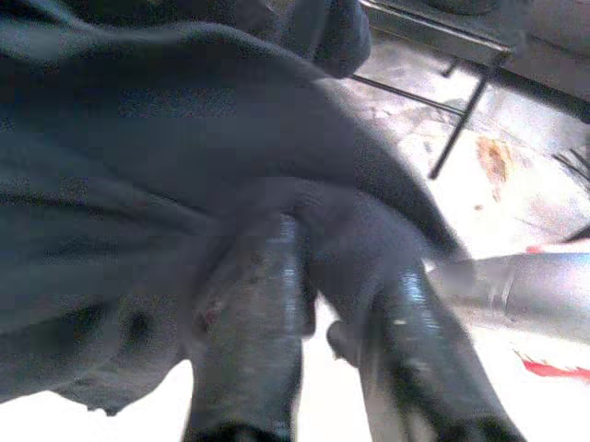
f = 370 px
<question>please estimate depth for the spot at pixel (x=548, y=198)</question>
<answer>About 1082 millimetres</answer>
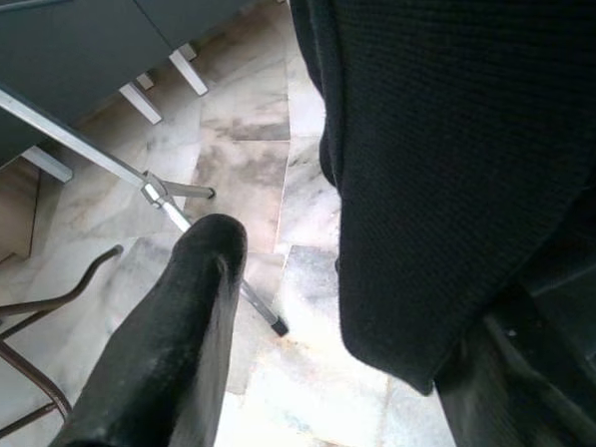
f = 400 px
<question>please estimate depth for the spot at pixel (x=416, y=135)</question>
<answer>About 65 millimetres</answer>
